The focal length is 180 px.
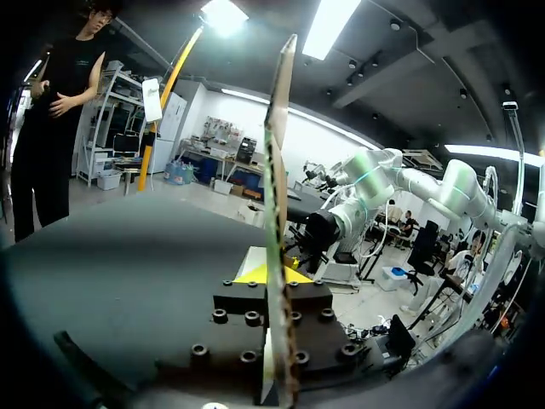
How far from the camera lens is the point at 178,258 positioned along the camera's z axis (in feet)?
1.141

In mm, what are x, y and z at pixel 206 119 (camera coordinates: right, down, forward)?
(-1874, -2234, 4397)

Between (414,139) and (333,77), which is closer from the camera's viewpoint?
(333,77)

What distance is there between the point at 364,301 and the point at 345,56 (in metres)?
3.680

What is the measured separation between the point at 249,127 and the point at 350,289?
4323mm

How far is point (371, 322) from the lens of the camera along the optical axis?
1240 mm

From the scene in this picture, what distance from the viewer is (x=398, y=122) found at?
11.881 ft

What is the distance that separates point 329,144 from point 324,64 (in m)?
2.361

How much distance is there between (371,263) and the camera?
2.457 metres

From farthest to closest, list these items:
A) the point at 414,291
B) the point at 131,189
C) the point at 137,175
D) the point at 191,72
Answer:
the point at 191,72 → the point at 137,175 → the point at 131,189 → the point at 414,291

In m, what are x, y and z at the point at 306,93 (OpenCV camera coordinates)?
(0.856, -2.780, 4.040)

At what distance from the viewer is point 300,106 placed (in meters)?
4.118

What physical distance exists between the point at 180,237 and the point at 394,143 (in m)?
5.884

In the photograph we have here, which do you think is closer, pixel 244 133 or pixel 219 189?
pixel 219 189

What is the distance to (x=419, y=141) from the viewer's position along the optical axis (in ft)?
12.122

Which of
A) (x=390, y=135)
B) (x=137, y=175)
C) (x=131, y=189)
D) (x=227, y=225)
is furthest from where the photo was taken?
(x=390, y=135)

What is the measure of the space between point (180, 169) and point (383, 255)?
4750 mm

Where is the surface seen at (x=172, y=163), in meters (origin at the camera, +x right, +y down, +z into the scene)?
(-2.097, -0.765, 3.244)

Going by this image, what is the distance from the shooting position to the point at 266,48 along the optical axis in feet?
8.559

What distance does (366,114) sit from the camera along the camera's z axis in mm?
4171

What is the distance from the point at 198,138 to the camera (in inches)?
168.83

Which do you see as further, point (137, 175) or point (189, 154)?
point (189, 154)

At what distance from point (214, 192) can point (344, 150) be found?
12.093 feet
